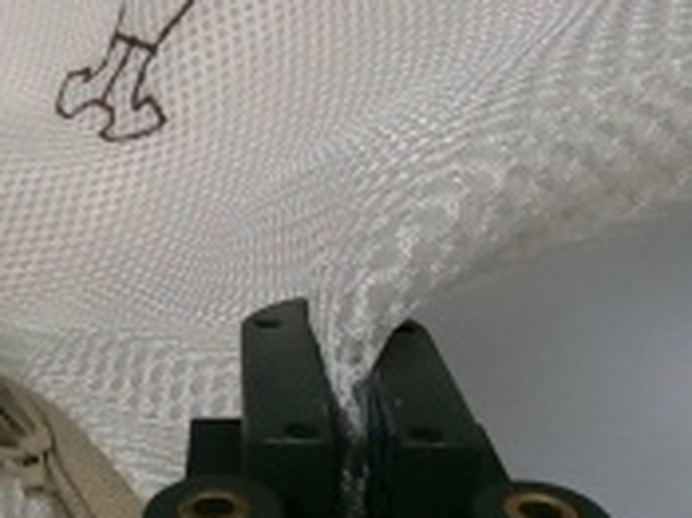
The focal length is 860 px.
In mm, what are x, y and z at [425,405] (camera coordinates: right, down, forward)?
(8, 15, 88)

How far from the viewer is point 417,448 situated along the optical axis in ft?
0.26

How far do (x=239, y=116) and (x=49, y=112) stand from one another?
60 mm

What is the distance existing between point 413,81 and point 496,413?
0.08 m

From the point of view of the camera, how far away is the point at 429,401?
88mm

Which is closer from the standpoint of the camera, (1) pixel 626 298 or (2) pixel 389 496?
(2) pixel 389 496

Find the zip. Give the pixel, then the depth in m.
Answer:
[49,464], 0.120 m

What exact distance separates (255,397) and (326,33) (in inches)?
6.26

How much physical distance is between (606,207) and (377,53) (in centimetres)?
11.0

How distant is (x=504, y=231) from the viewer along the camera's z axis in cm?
11.8

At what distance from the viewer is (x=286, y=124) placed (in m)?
0.22

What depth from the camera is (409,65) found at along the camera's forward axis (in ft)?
0.70

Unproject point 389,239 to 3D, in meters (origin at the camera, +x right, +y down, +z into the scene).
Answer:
(0.006, -0.002, 0.119)

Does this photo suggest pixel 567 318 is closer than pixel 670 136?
No

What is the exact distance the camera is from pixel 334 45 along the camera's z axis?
227 mm

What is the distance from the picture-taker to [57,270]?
20.7cm

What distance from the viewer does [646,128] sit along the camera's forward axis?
12.0 cm

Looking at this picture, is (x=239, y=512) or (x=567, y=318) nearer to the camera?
(x=239, y=512)
